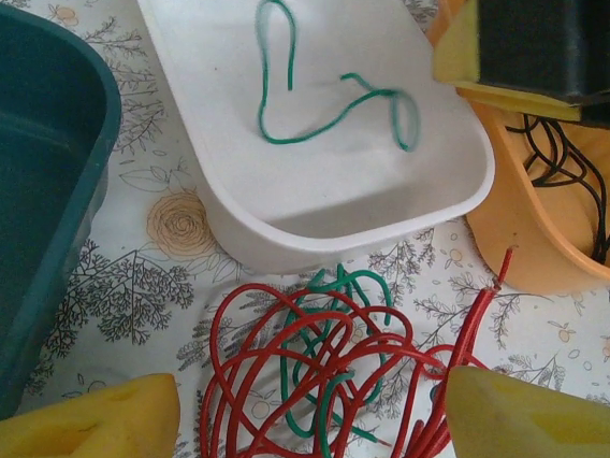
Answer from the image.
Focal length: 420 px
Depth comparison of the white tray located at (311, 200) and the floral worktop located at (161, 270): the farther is the white tray.
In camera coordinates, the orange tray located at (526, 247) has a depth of 9.4 inches.
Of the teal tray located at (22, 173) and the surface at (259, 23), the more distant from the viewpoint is the surface at (259, 23).
